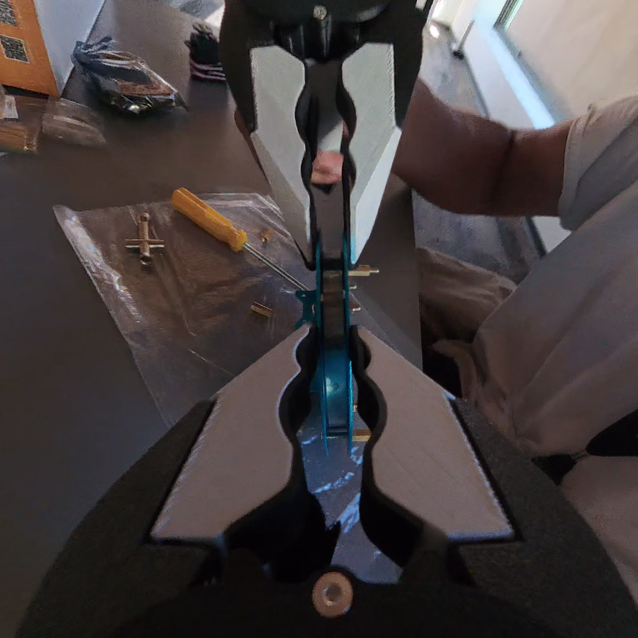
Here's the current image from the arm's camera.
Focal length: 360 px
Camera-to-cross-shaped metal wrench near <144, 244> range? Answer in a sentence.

The range from the camera to the cross-shaped metal wrench near <144, 244> is 0.274 m.

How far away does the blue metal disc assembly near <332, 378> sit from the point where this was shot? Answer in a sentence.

The range from the camera to the blue metal disc assembly near <332, 378> is 0.142 m.

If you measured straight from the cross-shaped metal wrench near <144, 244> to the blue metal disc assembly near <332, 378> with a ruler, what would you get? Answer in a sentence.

The distance of the cross-shaped metal wrench near <144, 244> from the blue metal disc assembly near <332, 378> is about 0.200 m.

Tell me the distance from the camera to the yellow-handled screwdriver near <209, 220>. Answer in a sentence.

The range from the camera to the yellow-handled screwdriver near <209, 220> is 0.301 m.

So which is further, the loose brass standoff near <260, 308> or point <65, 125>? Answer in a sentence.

Measured from the camera, the farther of the loose brass standoff near <260, 308> and point <65, 125> is point <65, 125>.

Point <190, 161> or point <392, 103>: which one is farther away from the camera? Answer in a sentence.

In this photo, of point <190, 161> and point <392, 103>, the more distant one is point <190, 161>.

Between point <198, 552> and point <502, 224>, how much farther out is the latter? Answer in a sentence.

With point <198, 552> set to zero depth, point <502, 224> sits at 2.189 m.

